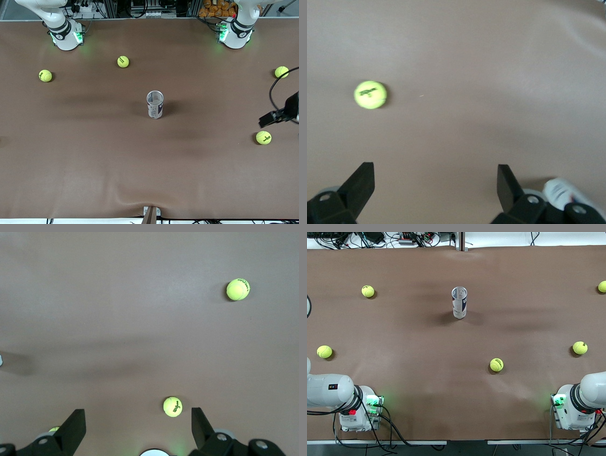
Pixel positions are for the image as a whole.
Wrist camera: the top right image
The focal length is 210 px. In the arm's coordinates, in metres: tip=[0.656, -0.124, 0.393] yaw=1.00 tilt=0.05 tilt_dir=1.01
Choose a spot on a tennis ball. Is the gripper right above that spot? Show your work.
Tennis ball: pixel (371, 94)
Spot straight below the gripper: (438, 107)
Gap right in the image ≈ -0.156 m
Gap up in the image ≈ 0.043 m
Image right, in the arm's axes = (cos(yaw), sin(yaw)) = (cos(1.00), sin(1.00)) = (0.540, 0.841)
Image up, in the arm's axes = (-sin(yaw), cos(yaw)) = (-0.841, 0.540)
Move = gap right × image right + gap up × image up = -0.156 × (0.540, 0.841) + 0.043 × (-0.841, 0.540) = (-0.120, -0.108) m
Target = tip + move = (0.656, -0.124) + (-0.120, -0.108) = (0.536, -0.232) m
Distance to move = √((-0.120)² + (-0.108)²) = 0.161 m
Lined up (within 0.02 m)? 0.161 ≥ 0.02, so no
